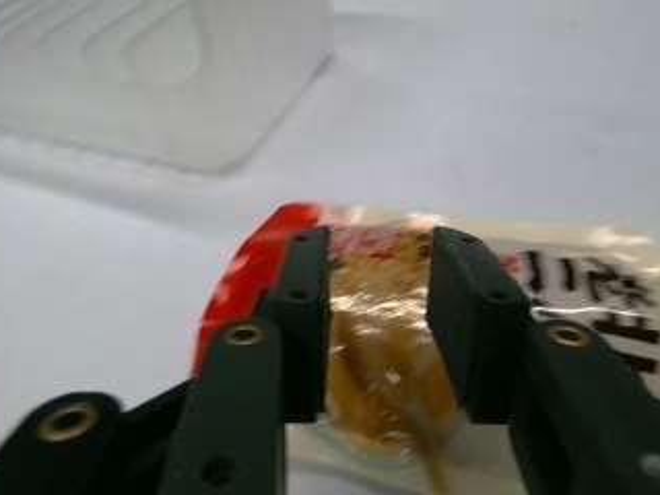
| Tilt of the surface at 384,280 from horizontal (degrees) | 3 |
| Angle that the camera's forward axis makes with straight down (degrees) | 41 |
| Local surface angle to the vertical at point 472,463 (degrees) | 60 |
